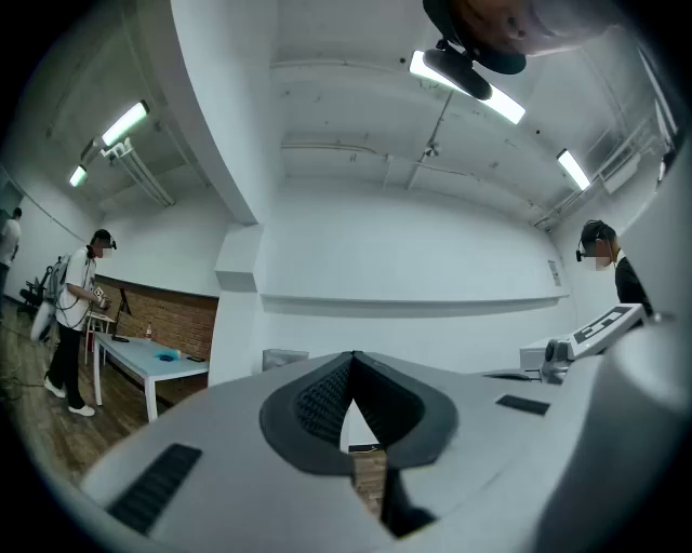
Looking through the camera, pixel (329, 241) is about one hundred fifty-four centimetres away.
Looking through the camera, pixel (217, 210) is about one hundred sixty-one centimetres away.
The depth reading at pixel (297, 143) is one hundred forty-three centimetres.
